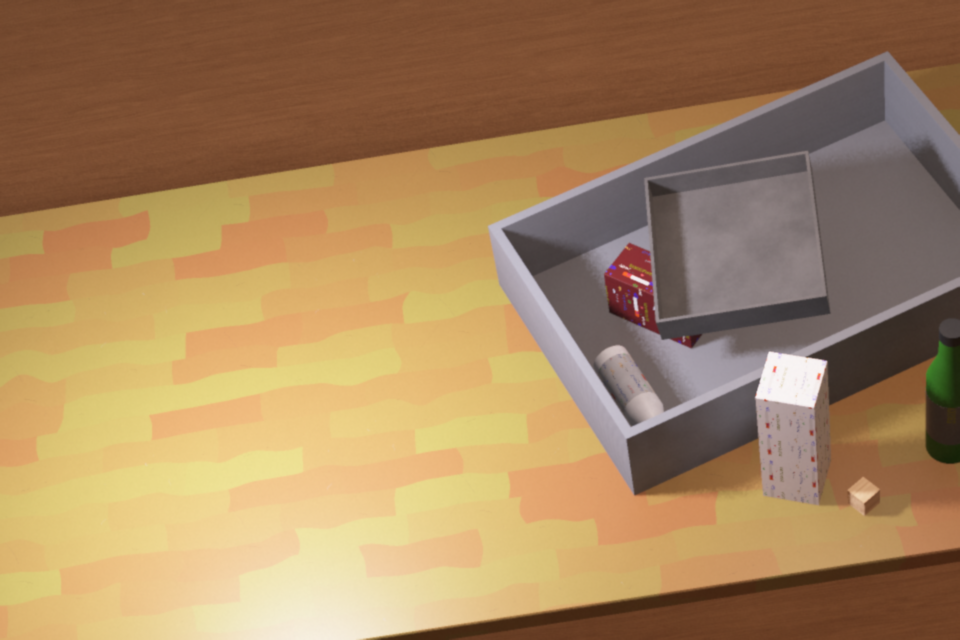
> What's the camera depth reading for the cube at column 863, row 496 (cm)? A rough figure will do.
312 centimetres from the camera.
> need distance the bottle at column 627, row 385 to the box at column 794, row 428
In cm, please. A rough figure will do.
Roughly 28 centimetres in a straight line.
> In three-dimensional space, how far apart are the tray at column 735, row 246 and the spot at column 603, row 54 (cm)? A rough figure will do.
Roughly 155 centimetres.
> Compute the depth of the spot at column 834, row 520 in camera coordinates. In cm, please. A rough figure will do.
It's about 313 centimetres away.
> depth of the tray at column 735, row 246
In cm, please. A rough figure will do.
About 330 centimetres.
> Depth reading at the box at column 794, row 428 (cm)? A rough figure will do.
Depth: 304 centimetres.
> Please tell me whether the spot at column 603, row 54 or the spot at column 934, row 406 is farther from the camera.
Looks like the spot at column 603, row 54.
